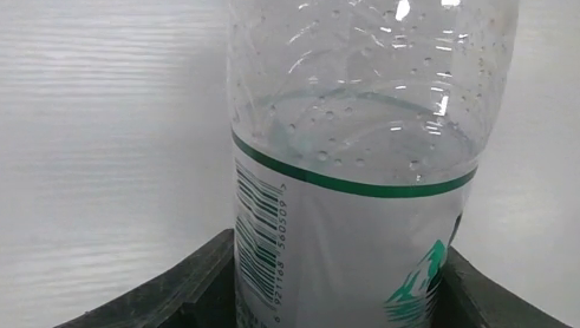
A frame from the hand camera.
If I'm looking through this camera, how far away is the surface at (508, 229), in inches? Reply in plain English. The surface at (508, 229) has a depth from the camera of 12.0 inches.
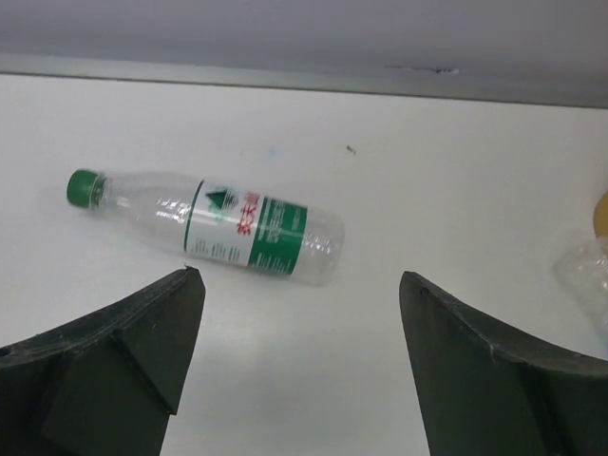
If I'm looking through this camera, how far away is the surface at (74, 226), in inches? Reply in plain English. The surface at (74, 226) has a depth from the camera of 14.2 inches.
